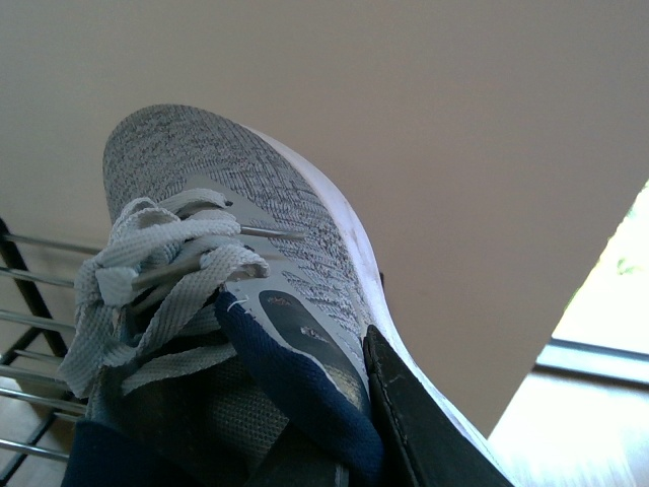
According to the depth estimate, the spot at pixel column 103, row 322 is 0.086 metres from the camera.
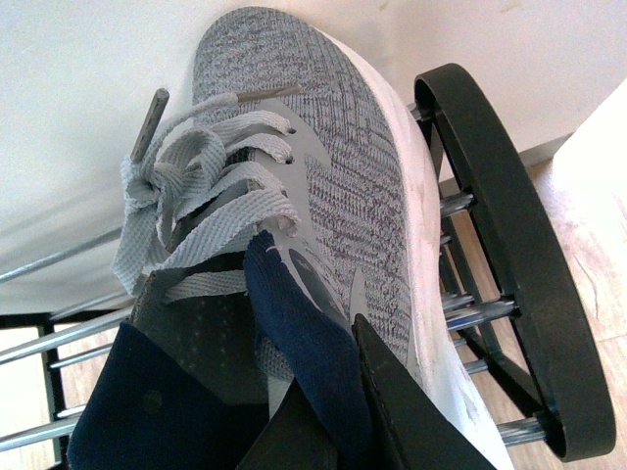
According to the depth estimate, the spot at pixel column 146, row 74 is 0.206 metres from the camera.
